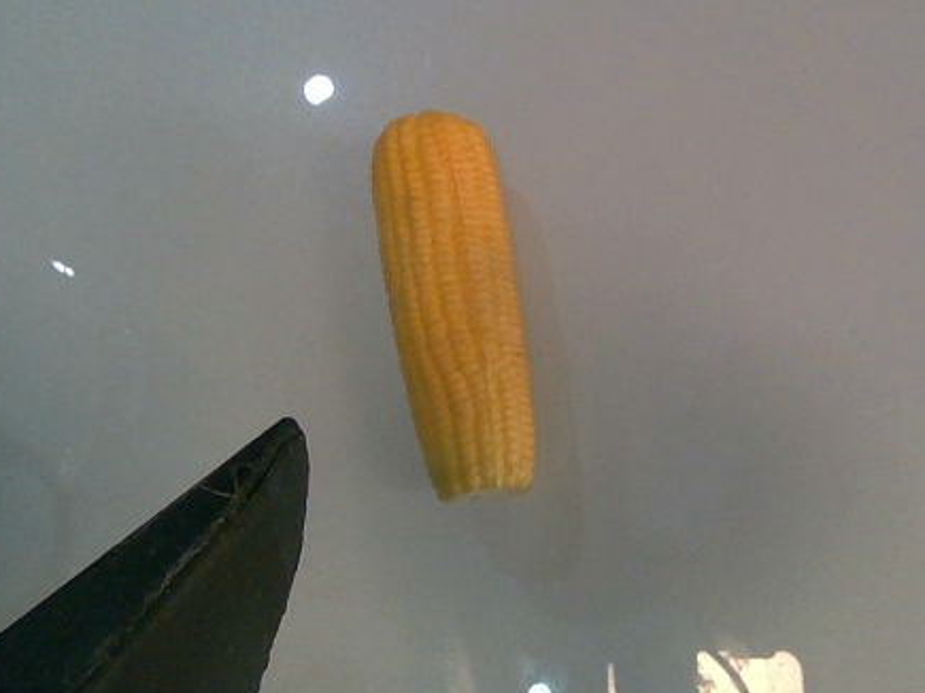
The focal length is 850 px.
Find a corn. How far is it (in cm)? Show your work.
Location: (456, 302)
Edges: (389, 316), (521, 292)
Size in pixels = sqrt((521 - 389)**2 + (316 - 292)**2) = 134 px
Physical size ~ 4.9 cm
Depth = focal length * physical size / size in pixels = 850 * 4.9 / 134 = 31.1 cm
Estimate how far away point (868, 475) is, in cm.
33.5
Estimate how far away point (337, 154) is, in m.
0.388
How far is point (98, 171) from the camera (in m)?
0.394
